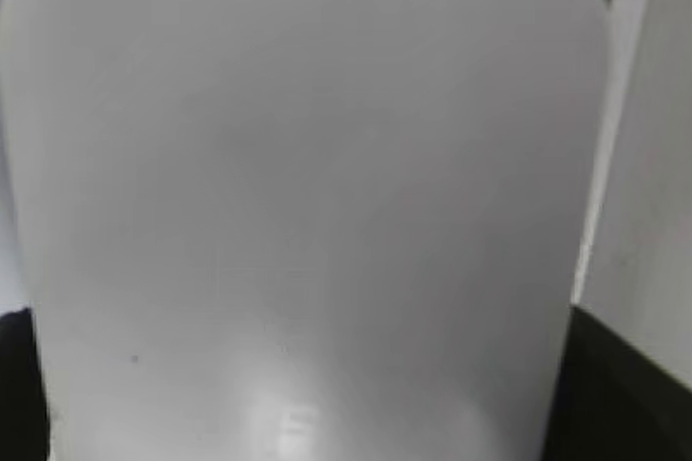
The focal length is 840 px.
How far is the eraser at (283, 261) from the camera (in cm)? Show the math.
Actual size ≈ 6.0 cm
Endpoints: (25, 261), (573, 261)
Size in the image = 573 - 25 = 548 px
Distance = focal length × actual size / size in the image = 840 × 6.0 / 548 = 9.2 cm
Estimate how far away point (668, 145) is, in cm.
13.3
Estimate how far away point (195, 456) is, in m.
0.103
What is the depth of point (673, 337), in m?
0.153
